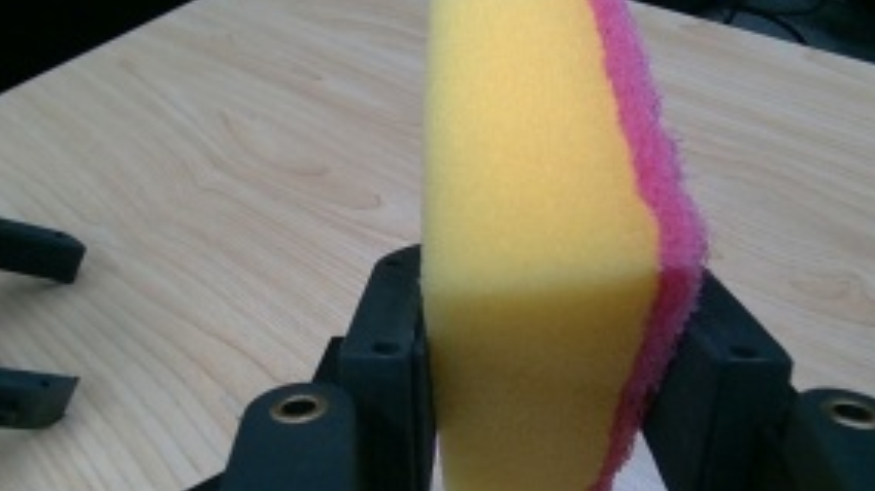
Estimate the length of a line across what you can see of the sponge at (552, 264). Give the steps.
Physical size: about 2.9 cm
Endpoints: (425, 264), (700, 264)
Apparent size = 700 - 425 = 275 px
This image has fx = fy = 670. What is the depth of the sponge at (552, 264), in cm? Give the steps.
Distance = focal length * physical size / apparent size = 670 * 2.9 / 275 = 7.1 cm
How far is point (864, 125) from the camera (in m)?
0.33
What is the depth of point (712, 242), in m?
0.28
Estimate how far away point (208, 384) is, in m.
0.26
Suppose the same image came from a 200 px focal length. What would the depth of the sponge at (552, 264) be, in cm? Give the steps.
Distance = focal length * physical size / apparent size = 200 * 2.9 / 275 = 2.1 cm
